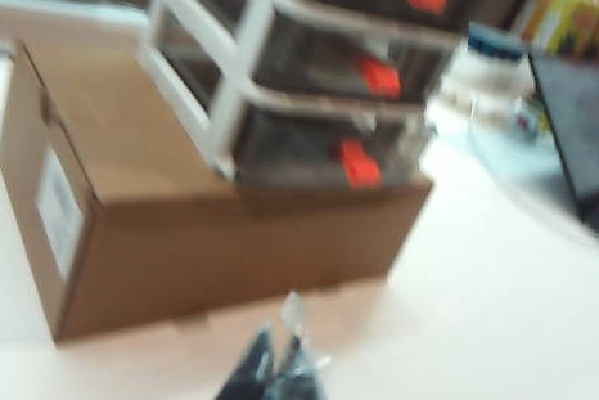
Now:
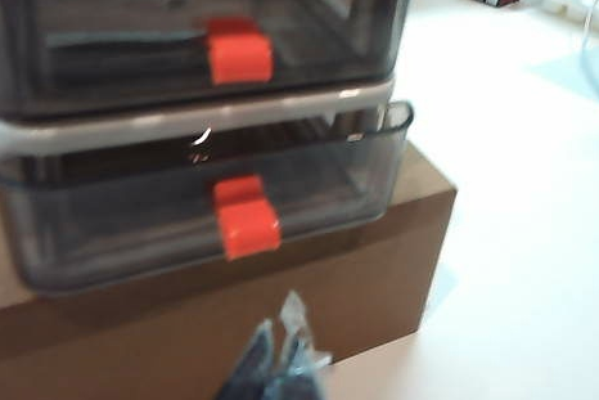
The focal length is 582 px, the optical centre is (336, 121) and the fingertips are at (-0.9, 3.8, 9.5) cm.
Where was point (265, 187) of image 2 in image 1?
[364, 153]
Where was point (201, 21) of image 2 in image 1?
[361, 57]
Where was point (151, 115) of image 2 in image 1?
[326, 101]
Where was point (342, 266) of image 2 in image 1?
[370, 219]
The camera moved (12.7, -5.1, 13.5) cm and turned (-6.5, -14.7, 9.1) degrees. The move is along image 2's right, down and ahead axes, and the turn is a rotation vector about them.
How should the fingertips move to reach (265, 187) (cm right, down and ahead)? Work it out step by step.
Match in image 1: (364, 153)
Lens distortion: small
Without the rotation = (364, 153) rotated by (6.5, 14.7, -9.1) degrees = (518, 69)
Disparity in x = 518 - 265 = 253 px
Pixels from centre = 518 - 336 = 182 px
Depth = (focal length * move right - pixels from centre * move ahead) / disparity = (582 * 12.7 - 182 * 13.5) / 253 = (7391.4 - 2457) / 253 = 4934.4 / 253 = 19.5 cm
Right of the camera = (x - centre x) * depth / focal length = (265 - 336) * 19.5 / 582 = -2.4 cm
Down from the camera = (y - centre y) * depth / focal length = (187 - 121) * 19.5 / 582 = 2.2 cm
Offset = (right, down, depth) - fingertips = (-2.4, 2.2, 19.5) - (-0.9, 3.8, 9.5) = (-1.5, -1.6, 10.0) cm
Between the fingers? no
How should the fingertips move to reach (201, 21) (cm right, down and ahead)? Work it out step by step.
Match in image 1: (361, 57)
Lens distortion: small
Without the rotation = (361, 57) rotated by (6.5, 14.7, -9.1) degrees = (500, -31)
Disparity in x = 500 - 201 = 299 px
Pixels from centre = 500 - 336 = 164 px
Depth = (focal length * move right - pixels from centre * move ahead) / disparity = (582 * 12.7 - 164 * 13.5) / 299 = (7391.4 - 2214) / 299 = 5177.4 / 299 = 17.3 cm
Right of the camera = (x - centre x) * depth / focal length = (201 - 336) * 17.3 / 582 = -4.0 cm
Down from the camera = (y - centre y) * depth / focal length = (21 - 121) * 17.3 / 582 = -3.0 cm
Offset = (right, down, depth) - fingertips = (-4.0, -3.0, 17.3) - (-0.9, 3.8, 9.5) = (-3.1, -6.8, 7.8) cm
Between the fingers? no
